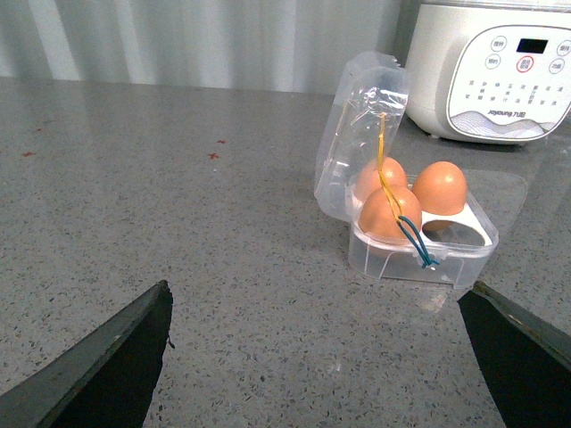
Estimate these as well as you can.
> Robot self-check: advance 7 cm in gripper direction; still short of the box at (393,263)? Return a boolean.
true
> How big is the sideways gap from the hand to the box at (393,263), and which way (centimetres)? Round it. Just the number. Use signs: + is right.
+7
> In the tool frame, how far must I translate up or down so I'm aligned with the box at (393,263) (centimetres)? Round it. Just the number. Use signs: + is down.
+8
